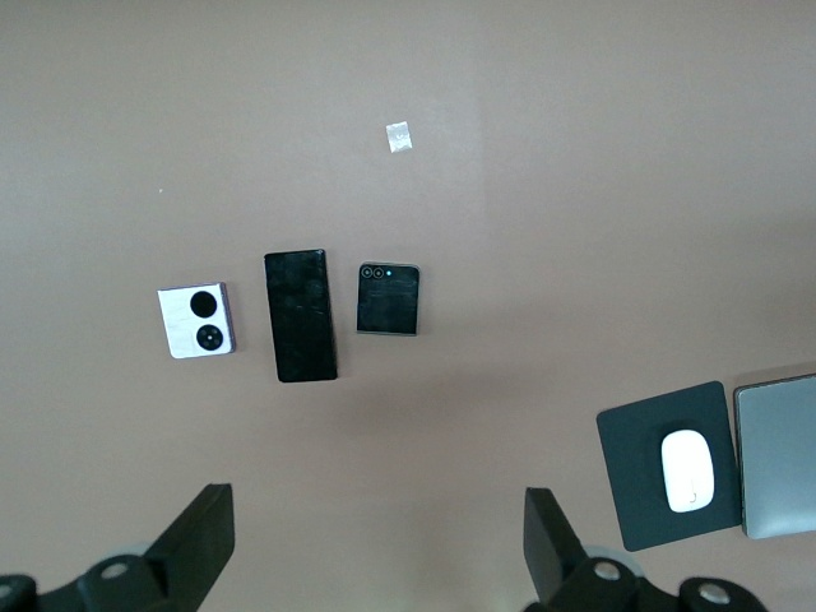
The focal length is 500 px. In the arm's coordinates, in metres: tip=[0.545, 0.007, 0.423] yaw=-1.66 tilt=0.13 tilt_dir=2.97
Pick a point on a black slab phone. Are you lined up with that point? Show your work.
Black slab phone: at (389, 286)
Where the gripper would land: (406, 287)
Offset right in the image ≈ -0.020 m
Offset up in the image ≈ 0.002 m
Image right, in the arm's axes = (cos(yaw), sin(yaw)) = (cos(-1.66), sin(-1.66)) = (-0.089, -0.996)
Image up, in the arm's axes = (-sin(yaw), cos(yaw)) = (0.996, -0.089)
Move = offset right × image right + offset up × image up = -0.020 × (-0.089, -0.996) + 0.002 × (0.996, -0.089) = (0.004, 0.020) m
New position = tip + move = (0.545, 0.007) + (0.004, 0.020) = (0.549, 0.027) m
Distance to move = √(0.004² + 0.020²) = 0.02040 m
Lined up (within 0.02 m)? 0.02040 ≥ 0.02, so no
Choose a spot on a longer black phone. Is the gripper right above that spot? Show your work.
Longer black phone: at (296, 273)
Where the gripper would land: (406, 287)
Offset right in the image ≈ -0.127 m
Offset up in the image ≈ 0.020 m
Image right, in the arm's axes = (cos(yaw), sin(yaw)) = (cos(-1.66), sin(-1.66)) = (-0.089, -0.996)
Image up, in the arm's axes = (-sin(yaw), cos(yaw)) = (0.996, -0.089)
Move = offset right × image right + offset up × image up = -0.127 × (-0.089, -0.996) + 0.020 × (0.996, -0.089) = (0.031, 0.125) m
New position = tip + move = (0.545, 0.007) + (0.031, 0.125) = (0.576, 0.132) m
Distance to move = √(0.031² + 0.125²) = 0.129 m
Lined up (within 0.02 m)? 0.129 ≥ 0.02, so no
